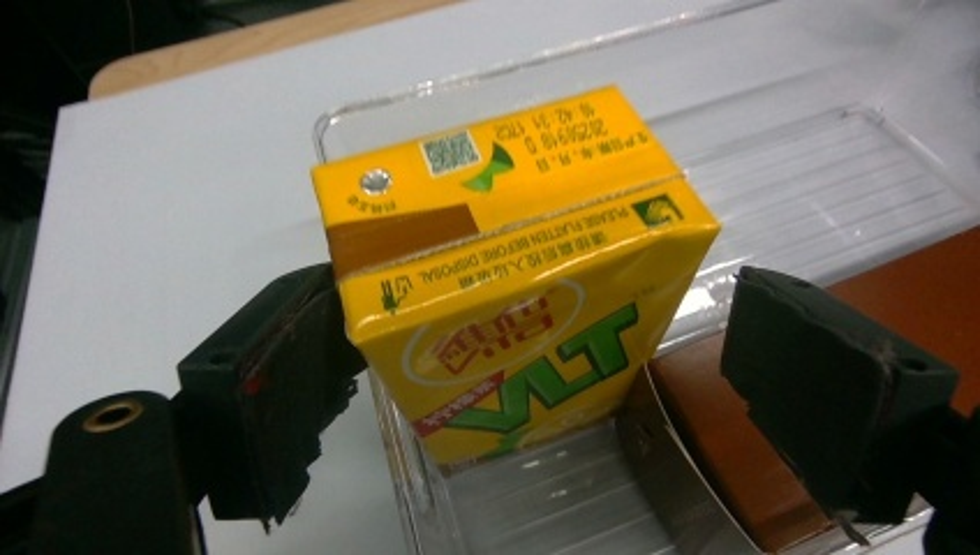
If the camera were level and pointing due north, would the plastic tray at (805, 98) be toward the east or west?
East.
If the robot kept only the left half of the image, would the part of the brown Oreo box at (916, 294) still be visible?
No.
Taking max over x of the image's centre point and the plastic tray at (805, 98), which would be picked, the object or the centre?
The object.
